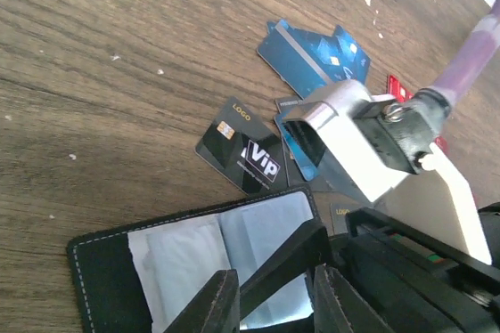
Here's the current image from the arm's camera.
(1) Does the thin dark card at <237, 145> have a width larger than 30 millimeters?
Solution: yes
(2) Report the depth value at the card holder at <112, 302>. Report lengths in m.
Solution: Roughly 0.156 meters.
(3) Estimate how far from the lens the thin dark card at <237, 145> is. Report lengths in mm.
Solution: Around 229 millimeters.
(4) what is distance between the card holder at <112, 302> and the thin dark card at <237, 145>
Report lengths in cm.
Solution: The distance is about 11.5 centimeters.
